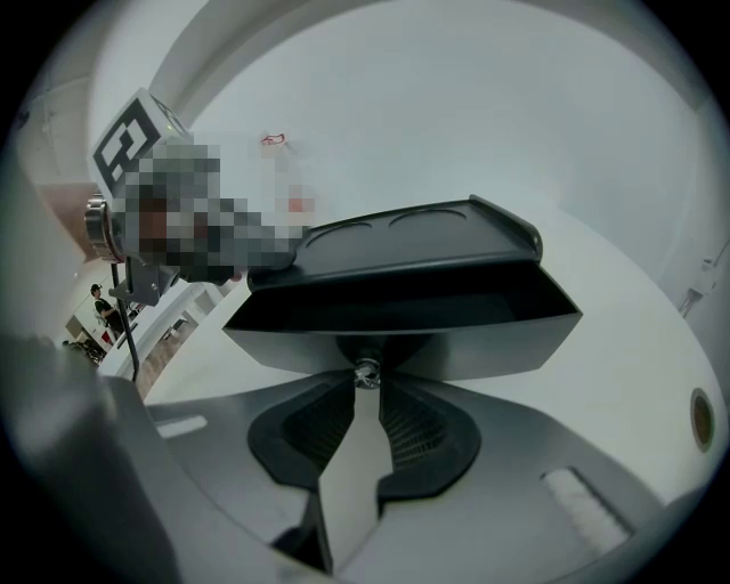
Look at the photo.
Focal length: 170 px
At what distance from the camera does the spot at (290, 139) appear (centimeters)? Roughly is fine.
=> Roughly 33 cm from the viewpoint.
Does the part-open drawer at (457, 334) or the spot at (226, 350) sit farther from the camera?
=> The spot at (226, 350), I'd say.
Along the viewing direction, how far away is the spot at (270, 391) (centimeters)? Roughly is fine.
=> The spot at (270, 391) sits about 7 cm away.
